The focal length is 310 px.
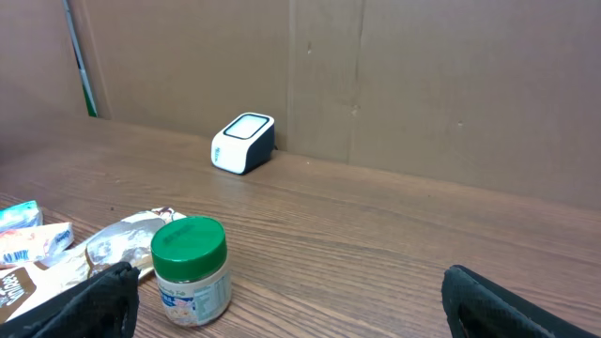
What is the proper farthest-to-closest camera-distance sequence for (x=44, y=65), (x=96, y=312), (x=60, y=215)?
(x=44, y=65) → (x=60, y=215) → (x=96, y=312)

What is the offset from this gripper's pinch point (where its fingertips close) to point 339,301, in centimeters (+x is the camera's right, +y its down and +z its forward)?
(4.4, 10.6, 22.3)

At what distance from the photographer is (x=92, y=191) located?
0.519 m

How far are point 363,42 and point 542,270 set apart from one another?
0.437m

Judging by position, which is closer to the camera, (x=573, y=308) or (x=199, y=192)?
(x=573, y=308)

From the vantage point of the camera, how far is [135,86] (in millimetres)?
872

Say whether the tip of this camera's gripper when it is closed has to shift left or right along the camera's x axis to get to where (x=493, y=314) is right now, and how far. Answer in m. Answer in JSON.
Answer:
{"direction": "right", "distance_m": 0.047}

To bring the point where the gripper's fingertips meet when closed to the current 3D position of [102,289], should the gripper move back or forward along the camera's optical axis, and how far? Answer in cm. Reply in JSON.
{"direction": "back", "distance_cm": 1.7}

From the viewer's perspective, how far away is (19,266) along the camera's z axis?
0.311 meters

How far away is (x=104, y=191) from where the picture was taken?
52.0 cm

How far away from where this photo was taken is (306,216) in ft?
1.518

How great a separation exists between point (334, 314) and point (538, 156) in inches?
17.70

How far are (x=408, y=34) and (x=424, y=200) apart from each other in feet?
0.936

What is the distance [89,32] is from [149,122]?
0.311 meters

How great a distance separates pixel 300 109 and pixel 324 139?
83mm

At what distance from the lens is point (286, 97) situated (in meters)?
0.658

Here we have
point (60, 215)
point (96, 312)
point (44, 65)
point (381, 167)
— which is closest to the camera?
point (96, 312)

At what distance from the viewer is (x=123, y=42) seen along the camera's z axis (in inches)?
32.73

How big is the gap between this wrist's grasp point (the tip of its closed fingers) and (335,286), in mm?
264

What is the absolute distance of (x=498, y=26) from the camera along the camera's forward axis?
465 mm

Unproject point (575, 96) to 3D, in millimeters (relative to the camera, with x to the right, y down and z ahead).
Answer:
(420, -108, 457)

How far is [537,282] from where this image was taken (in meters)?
0.347

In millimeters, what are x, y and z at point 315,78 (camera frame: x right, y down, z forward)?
(37, -180, 616)

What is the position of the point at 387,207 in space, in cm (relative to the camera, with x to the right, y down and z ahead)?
(14.3, 6.5, 48.7)

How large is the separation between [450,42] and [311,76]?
0.255 meters

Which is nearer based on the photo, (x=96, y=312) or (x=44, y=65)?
(x=96, y=312)
